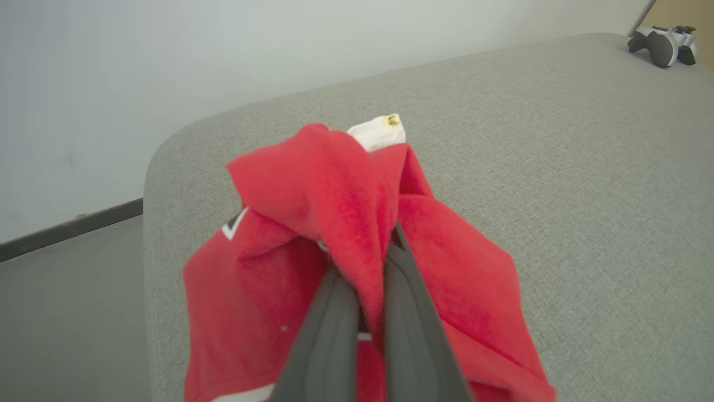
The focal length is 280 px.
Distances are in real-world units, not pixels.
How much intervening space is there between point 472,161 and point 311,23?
481 millimetres

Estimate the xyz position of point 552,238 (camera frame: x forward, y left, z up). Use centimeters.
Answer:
(24.3, -17.1, -1.3)

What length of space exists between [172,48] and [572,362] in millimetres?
705

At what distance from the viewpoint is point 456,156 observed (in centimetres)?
29.8

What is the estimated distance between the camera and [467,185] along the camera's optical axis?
0.276m

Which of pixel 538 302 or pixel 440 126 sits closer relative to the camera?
pixel 538 302

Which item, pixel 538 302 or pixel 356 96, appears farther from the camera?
pixel 356 96

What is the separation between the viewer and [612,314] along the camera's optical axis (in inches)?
8.11

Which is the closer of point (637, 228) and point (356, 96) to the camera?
point (637, 228)

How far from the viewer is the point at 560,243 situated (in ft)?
0.792

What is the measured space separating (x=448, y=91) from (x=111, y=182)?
0.726m

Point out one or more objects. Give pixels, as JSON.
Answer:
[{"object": "game controller", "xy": [664, 39]}]

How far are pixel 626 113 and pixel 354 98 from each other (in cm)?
36.8

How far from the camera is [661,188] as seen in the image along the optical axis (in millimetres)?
285

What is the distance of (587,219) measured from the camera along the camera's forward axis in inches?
10.11

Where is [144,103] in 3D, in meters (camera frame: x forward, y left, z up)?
(0.529, 0.421, 0.236)

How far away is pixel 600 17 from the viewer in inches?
32.74

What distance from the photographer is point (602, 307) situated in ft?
0.684
